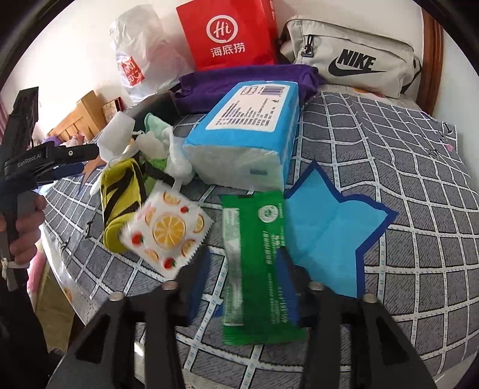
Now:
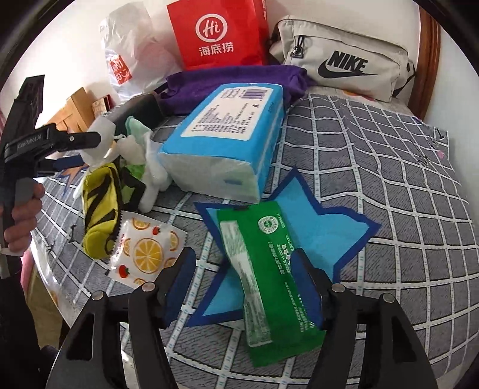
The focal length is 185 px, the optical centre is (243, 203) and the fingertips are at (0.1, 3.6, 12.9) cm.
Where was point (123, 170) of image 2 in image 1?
[145, 163]
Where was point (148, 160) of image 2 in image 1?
[172, 153]
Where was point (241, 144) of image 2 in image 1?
[266, 135]
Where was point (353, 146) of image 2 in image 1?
[368, 139]
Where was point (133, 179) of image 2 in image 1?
[157, 171]
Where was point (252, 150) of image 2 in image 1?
[278, 141]
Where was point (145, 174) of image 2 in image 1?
[168, 167]
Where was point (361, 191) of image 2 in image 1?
[378, 180]
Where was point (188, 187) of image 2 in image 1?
[211, 180]
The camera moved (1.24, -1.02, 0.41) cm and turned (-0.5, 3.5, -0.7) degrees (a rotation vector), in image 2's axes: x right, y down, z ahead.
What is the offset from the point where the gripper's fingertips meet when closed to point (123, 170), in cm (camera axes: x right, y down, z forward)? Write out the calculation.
Same point in image 1: (145, 163)
Lens distortion: large, but it has little effect on this depth
With the camera's turn undone = (145, 163) rotated by (0.5, -3.5, 0.7) degrees = (130, 159)
Shift in y = 159 - 170 = -11 px
Pixels from centre = 159 - 203 = -44 px
Depth = (focal length * move down - pixels from centre * move ahead) / shift = (185 * (-1.02) - (-44) * 0.41) / (-11) = (-188.7 - (-18.04)) / (-11) = -170.66 / (-11) = 15.5 cm
Right of the camera ~ -12.1 cm
Down from the camera ~ -3.4 cm
From the fingertips = (right, down, depth) - fingertips = (-12.1, -3.4, 15.5) - (0.1, 3.6, 12.9) = (-12.2, -7.0, 2.6) cm
Would closing now pinch that exact spot? no
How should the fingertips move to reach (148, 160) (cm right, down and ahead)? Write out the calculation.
Same point in image 1: (172, 153)
Lens distortion: too large to triangulate
Depth ~ 15.7 cm
Right of the camera ~ -9.1 cm
Down from the camera ~ -4.1 cm
From the fingertips = (right, down, depth) - fingertips = (-9.1, -4.1, 15.7) - (0.1, 3.6, 12.9) = (-9.2, -7.7, 2.8) cm
Would closing now pinch that exact spot? no
